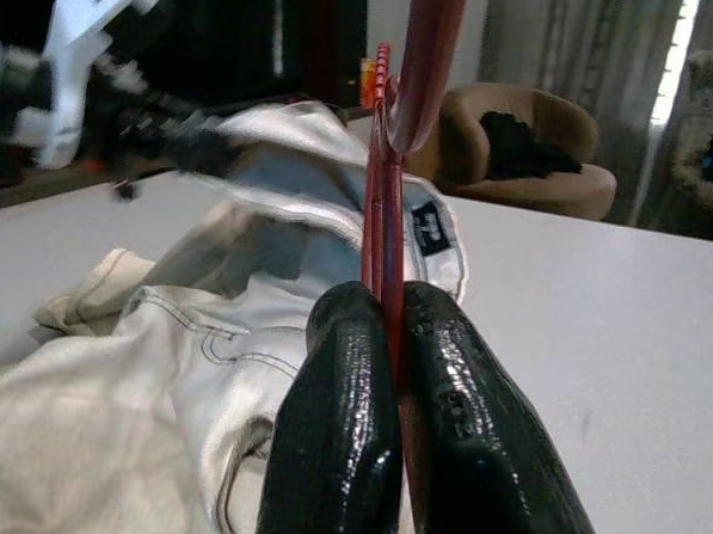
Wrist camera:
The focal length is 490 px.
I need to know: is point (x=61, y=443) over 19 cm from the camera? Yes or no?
yes

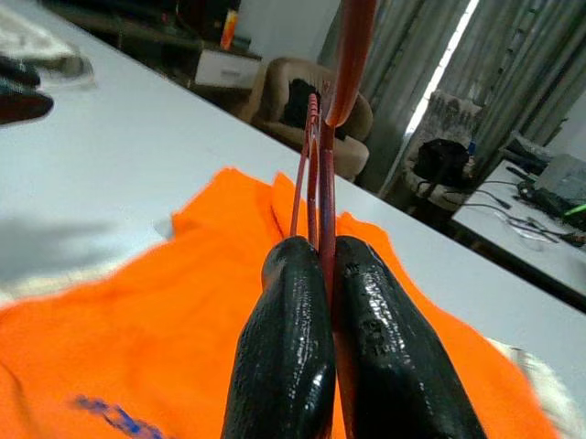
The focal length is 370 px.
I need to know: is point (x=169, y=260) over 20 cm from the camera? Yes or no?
yes

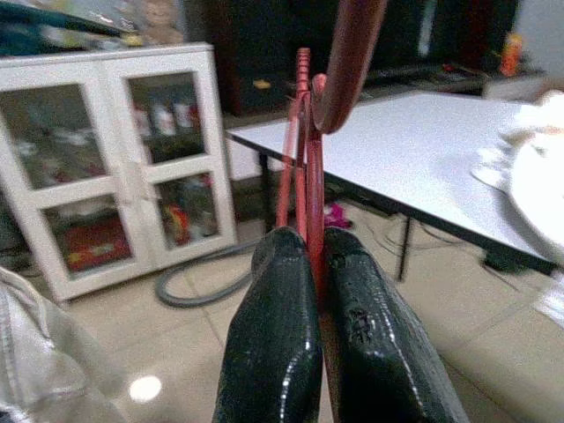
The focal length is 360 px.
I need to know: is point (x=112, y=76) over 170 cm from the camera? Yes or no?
no

